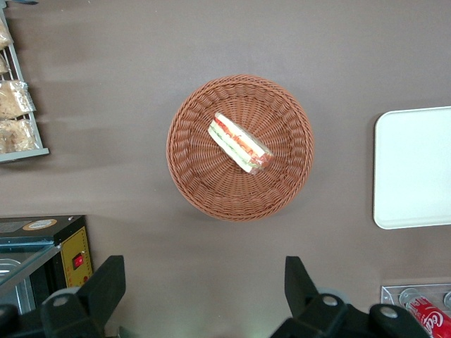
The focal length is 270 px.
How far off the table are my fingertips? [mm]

Around 449 mm.

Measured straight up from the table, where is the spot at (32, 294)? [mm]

Around 141 mm.

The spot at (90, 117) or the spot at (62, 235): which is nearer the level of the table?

The spot at (90, 117).

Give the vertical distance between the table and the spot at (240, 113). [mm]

Around 16 mm.

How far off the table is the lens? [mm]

Around 599 mm.

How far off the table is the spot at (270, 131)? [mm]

Around 16 mm.

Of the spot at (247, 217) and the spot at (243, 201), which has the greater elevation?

The spot at (247, 217).

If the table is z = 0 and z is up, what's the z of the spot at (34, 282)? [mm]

Around 141 mm.

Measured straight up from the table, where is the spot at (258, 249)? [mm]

Around 0 mm.

